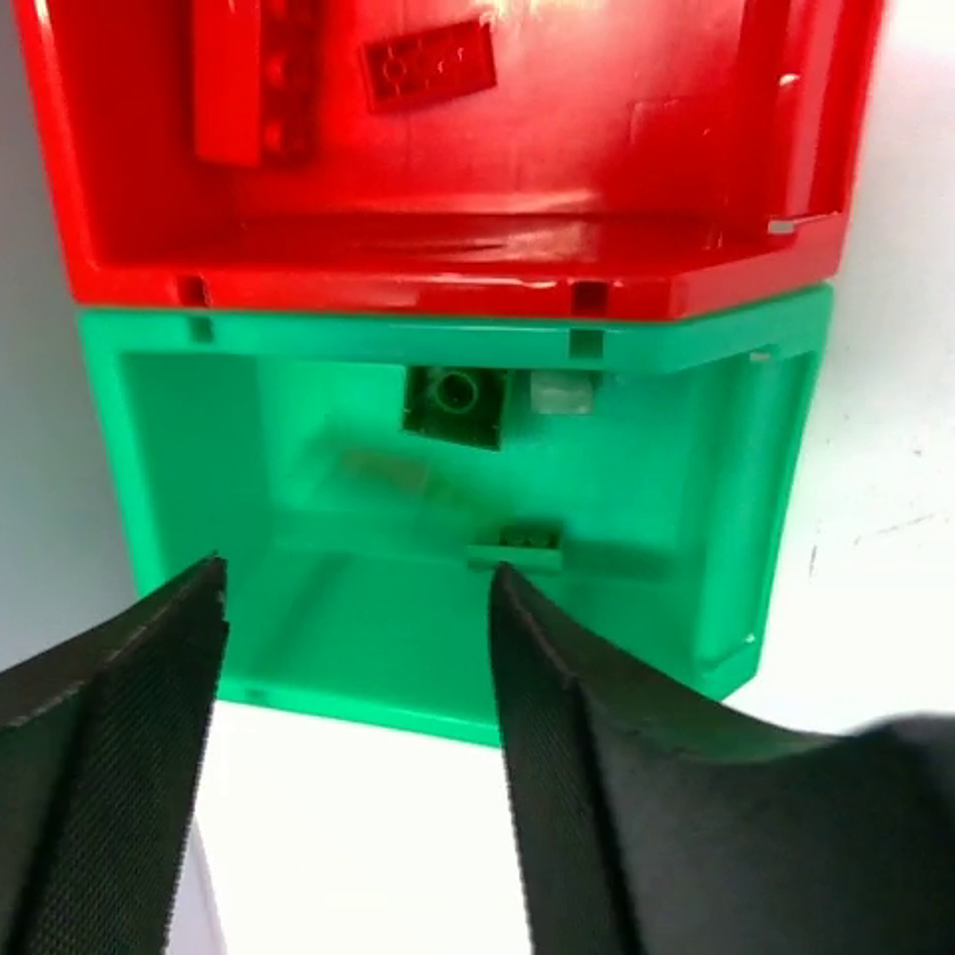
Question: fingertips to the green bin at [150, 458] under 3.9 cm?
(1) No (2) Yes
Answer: 1

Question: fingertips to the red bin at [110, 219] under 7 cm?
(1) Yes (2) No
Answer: 2

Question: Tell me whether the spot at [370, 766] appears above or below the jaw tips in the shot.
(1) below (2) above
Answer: 1

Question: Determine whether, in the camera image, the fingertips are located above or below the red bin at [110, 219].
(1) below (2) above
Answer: 1

